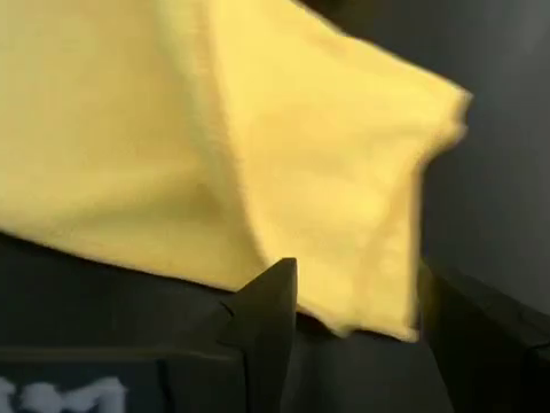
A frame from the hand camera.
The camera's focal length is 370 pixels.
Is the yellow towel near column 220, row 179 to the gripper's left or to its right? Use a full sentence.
Measured against the claw, the yellow towel lies left.
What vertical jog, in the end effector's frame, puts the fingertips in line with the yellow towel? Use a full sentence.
Measured in the wrist cam image, the yellow towel's vertical distance from the end effector's aim line is 1.4cm up.
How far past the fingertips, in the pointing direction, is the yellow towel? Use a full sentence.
The along-axis distance from the fingertips to the yellow towel works out to 4.9cm.
